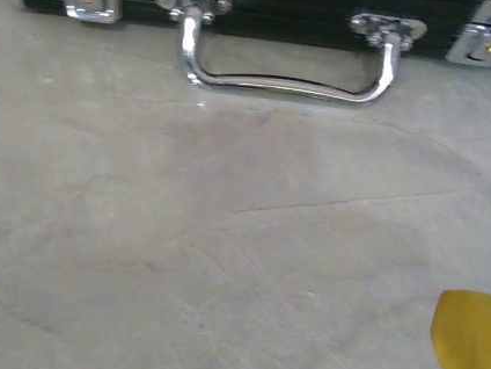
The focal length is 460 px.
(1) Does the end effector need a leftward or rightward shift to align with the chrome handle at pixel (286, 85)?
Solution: right
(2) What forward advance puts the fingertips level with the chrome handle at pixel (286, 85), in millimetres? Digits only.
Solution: 142
